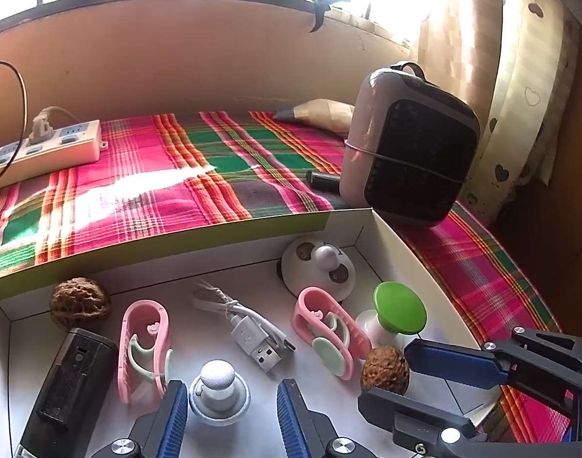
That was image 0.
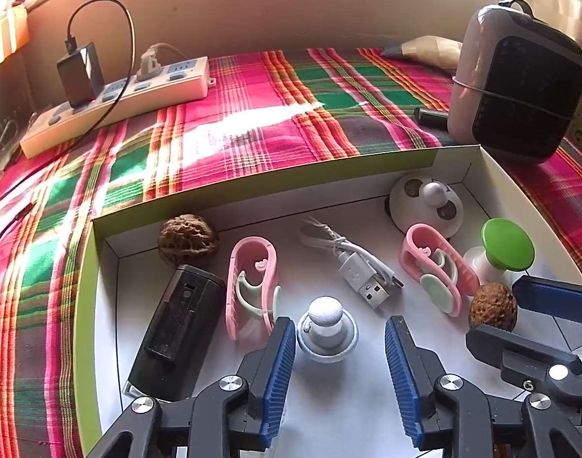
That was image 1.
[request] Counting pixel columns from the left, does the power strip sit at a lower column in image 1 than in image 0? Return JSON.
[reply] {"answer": "no"}
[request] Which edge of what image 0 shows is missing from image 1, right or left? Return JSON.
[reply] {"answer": "right"}
